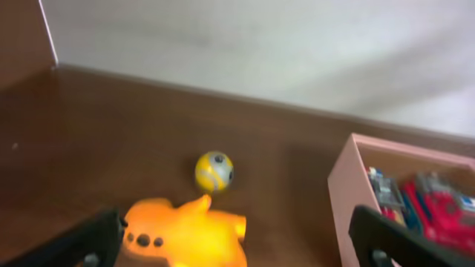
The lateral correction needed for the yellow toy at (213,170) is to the left.
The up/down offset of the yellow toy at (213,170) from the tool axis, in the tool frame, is 0.124 m down.
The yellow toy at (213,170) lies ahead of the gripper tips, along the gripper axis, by 0.211 m.
